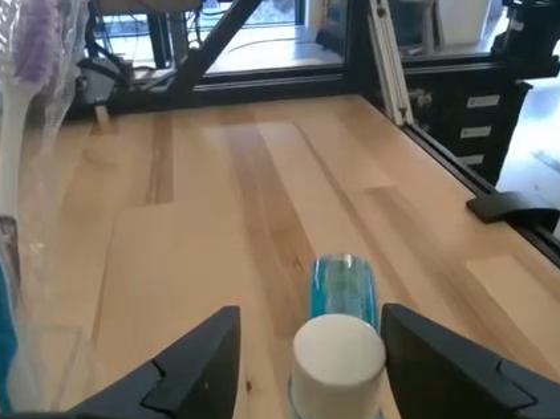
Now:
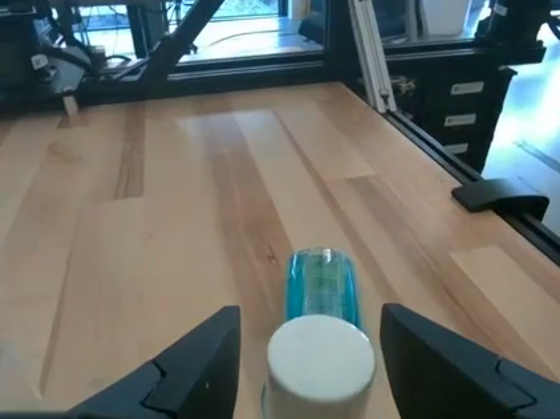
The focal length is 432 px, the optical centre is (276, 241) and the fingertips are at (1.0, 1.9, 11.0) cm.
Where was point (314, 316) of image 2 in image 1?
[333, 315]
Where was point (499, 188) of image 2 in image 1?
[513, 201]
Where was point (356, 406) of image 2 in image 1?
[370, 391]
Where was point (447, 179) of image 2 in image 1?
[462, 191]
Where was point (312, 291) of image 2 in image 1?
[334, 293]
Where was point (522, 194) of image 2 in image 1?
[534, 206]
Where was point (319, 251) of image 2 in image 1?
[340, 257]
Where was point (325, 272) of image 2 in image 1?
[346, 276]
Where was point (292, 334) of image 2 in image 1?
[314, 331]
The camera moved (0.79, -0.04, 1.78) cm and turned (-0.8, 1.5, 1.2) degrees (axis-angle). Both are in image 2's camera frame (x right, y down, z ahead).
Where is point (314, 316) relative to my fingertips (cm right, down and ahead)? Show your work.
Same point in image 1: (333, 315)
Lens distortion: small
With the camera's turn undone = (333, 315) rotated by (0.8, -1.5, -1.2) degrees = (323, 307)
Disparity in x = 323 − 314 = 9 px, too small to triangulate
Depth ≈ 9.9 cm
Right of the camera = (x − centre x) × depth ÷ focal length = (314 − 276) × 9.9 ÷ 432 = 0.9 cm
Down from the camera = (y − centre y) × depth ÷ focal length = (316 − 241) × 9.9 ÷ 432 = 1.7 cm
From the fingertips = (right, down, depth) − fingertips = (0.9, 1.7, 9.9) − (1.0, 1.9, 11.0) = (-0.1, -0.2, -1.1) cm
Is that point where the fingertips would close? yes
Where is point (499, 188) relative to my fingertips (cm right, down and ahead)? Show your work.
Same point in image 1: (513, 201)
Lens distortion: small
With the camera's turn undone = (513, 201) rotated by (0.8, -1.5, -1.2) degrees = (498, 191)
Disparity in y = 191 − 188 = 3 px, too small to triangulate
Depth ≈ 29.9 cm
Right of the camera ≈ 15.6 cm
Down from the camera ≈ -3.7 cm
From the fingertips = (right, down, depth) − fingertips = (15.6, -3.7, 29.9) − (1.0, 1.9, 11.0) = (14.6, -5.6, 18.9) cm
Is that point where the fingertips would close? no
